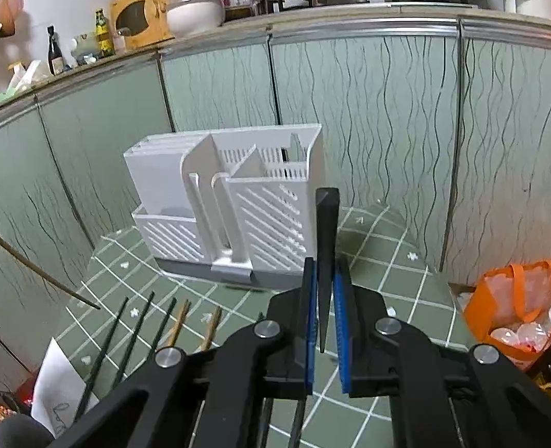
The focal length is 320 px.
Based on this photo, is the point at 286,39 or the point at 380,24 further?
the point at 286,39

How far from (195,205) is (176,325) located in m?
0.15

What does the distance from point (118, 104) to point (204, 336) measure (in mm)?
806

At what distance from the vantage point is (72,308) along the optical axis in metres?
0.41

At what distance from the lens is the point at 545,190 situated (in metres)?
0.50

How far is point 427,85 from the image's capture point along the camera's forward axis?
0.54 meters

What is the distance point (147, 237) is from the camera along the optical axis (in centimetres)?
40.2

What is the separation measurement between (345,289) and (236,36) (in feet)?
2.64

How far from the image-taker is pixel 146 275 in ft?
1.49

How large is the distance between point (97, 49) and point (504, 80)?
151.8cm

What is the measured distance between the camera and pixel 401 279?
370 mm

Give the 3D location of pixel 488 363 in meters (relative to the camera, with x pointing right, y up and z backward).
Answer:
(0.050, -0.036, -0.060)

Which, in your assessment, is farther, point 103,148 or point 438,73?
point 103,148

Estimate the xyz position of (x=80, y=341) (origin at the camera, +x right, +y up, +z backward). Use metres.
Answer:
(-0.274, -0.166, -0.356)

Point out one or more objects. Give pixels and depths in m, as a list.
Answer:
- black chopstick (327, 233): 0.101 m
- orange bag (526, 305): 0.488 m

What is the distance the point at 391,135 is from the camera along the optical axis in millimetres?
655

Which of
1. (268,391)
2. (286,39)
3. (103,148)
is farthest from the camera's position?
(103,148)

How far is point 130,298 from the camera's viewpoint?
1.375 ft
